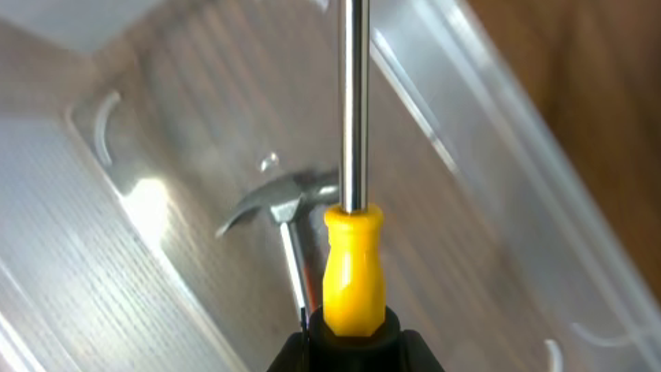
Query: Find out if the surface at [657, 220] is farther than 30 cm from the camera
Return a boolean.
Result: False
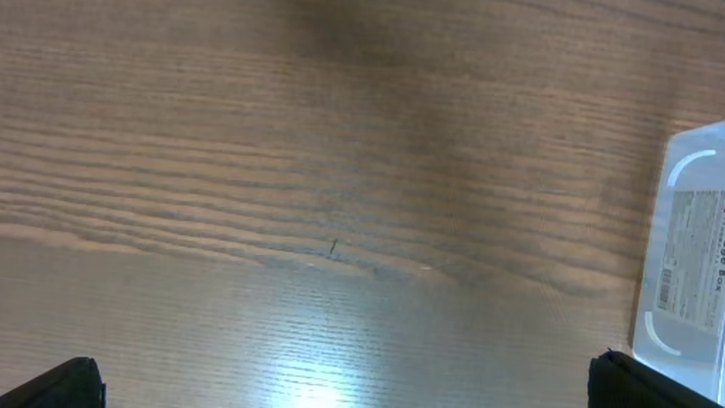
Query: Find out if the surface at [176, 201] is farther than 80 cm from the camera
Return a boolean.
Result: False
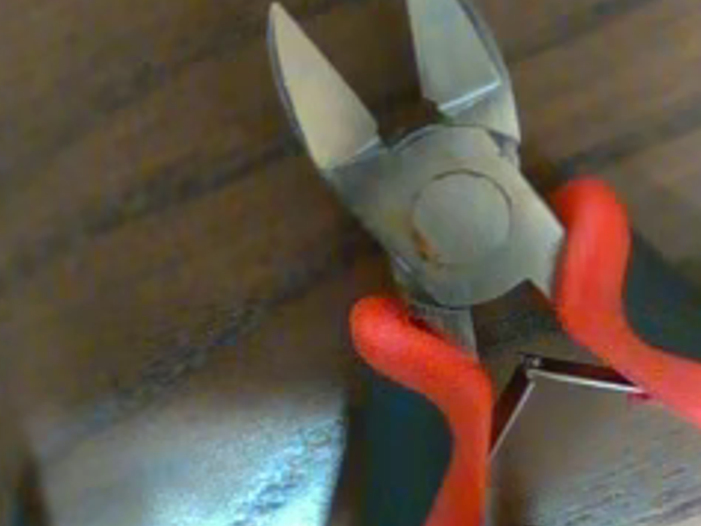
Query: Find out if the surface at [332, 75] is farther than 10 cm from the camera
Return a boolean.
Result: False
